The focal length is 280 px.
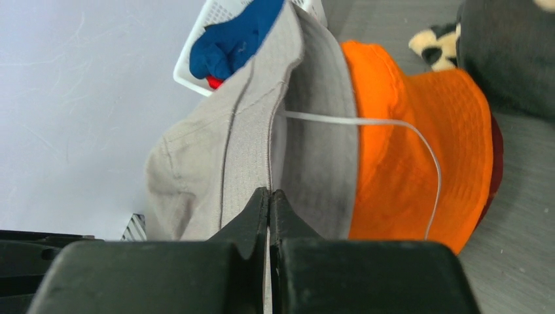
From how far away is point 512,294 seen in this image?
0.922ft

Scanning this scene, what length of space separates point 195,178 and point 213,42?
0.505 meters

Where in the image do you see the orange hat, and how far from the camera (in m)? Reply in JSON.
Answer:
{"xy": [419, 150], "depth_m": 0.191}

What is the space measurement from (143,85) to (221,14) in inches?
10.51

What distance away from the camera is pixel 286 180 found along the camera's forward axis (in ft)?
0.542

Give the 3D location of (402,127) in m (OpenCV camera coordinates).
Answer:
(0.081, -0.021, 0.178)

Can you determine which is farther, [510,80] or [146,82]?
[146,82]

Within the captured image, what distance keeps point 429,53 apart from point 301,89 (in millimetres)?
294

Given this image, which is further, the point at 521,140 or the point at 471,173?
the point at 521,140

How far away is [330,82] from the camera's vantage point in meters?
0.181

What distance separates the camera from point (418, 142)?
188 mm

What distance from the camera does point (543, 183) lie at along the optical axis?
288mm

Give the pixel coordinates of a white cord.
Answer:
(373,122)

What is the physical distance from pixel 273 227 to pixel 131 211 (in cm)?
86.7

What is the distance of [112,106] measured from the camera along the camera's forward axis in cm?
70.0

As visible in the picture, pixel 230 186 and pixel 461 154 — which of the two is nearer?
pixel 230 186

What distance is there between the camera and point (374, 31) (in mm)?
471

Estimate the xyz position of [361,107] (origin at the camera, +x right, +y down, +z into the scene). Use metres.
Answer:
(0.056, -0.034, 0.180)

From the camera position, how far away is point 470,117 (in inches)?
8.66
